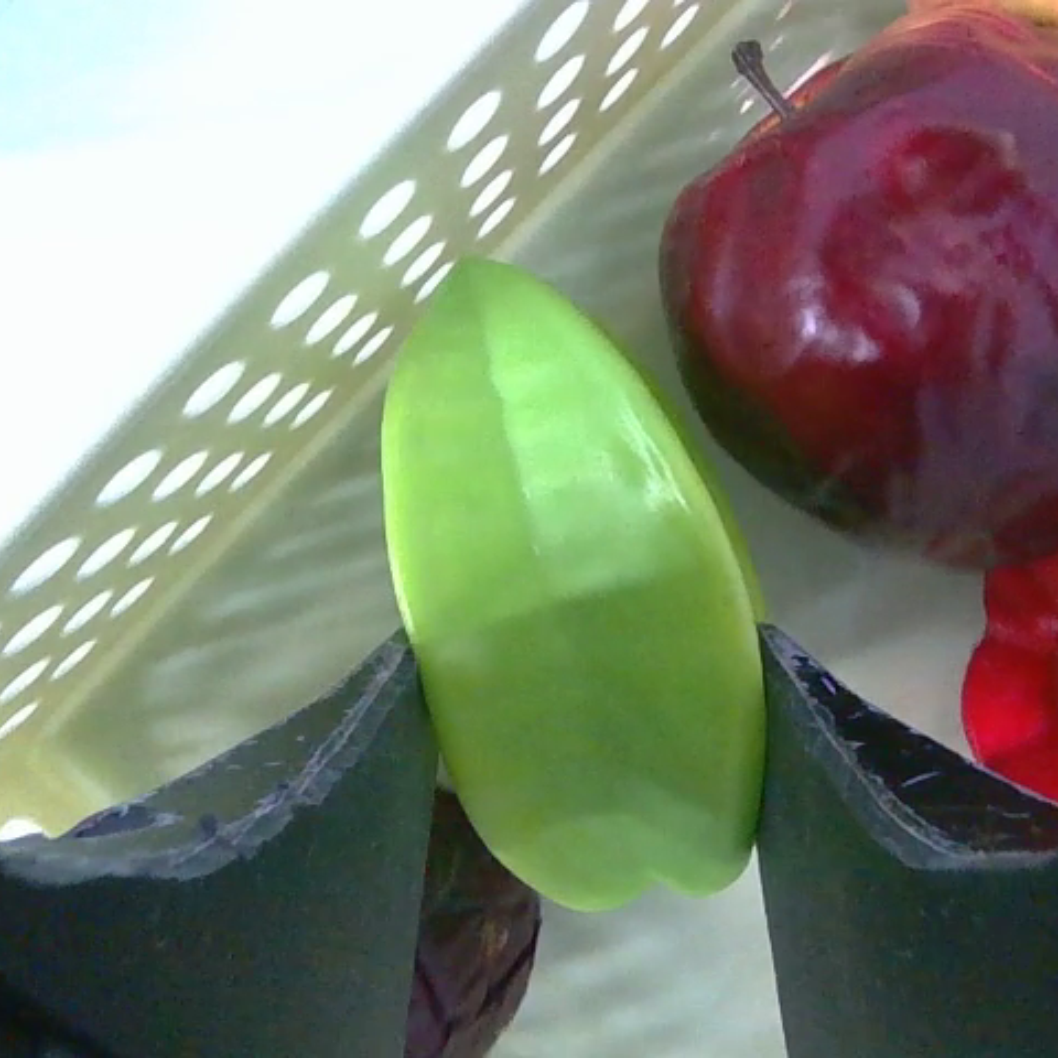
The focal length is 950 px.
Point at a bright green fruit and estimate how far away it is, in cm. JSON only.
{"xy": [571, 567], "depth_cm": 11.6}
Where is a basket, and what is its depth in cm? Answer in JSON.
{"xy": [181, 600], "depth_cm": 18.1}
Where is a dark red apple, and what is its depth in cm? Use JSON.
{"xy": [929, 270], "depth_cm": 11.9}
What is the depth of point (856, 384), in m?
0.125
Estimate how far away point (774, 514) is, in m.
0.188
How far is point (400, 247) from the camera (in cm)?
12.7
